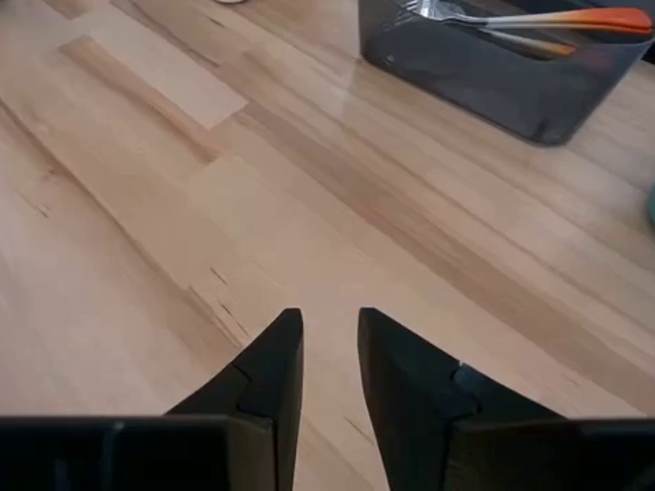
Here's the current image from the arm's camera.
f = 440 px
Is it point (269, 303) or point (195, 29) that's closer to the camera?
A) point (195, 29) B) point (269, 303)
B)
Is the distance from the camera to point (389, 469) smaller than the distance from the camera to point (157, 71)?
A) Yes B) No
A)
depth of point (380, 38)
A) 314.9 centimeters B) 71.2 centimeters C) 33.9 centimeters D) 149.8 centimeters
C)
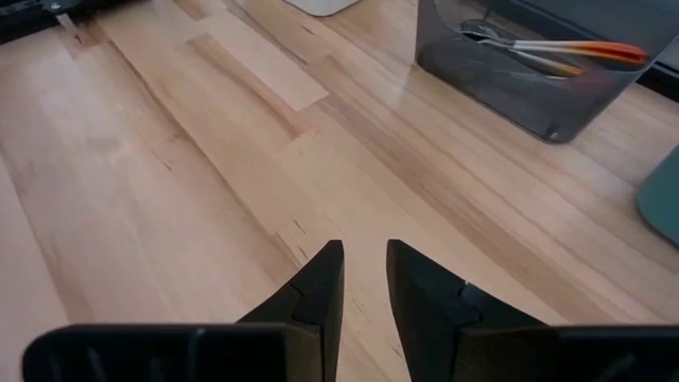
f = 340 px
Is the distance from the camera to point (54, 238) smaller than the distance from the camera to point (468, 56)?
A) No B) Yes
B)
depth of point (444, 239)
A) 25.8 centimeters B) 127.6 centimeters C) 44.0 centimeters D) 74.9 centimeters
A)
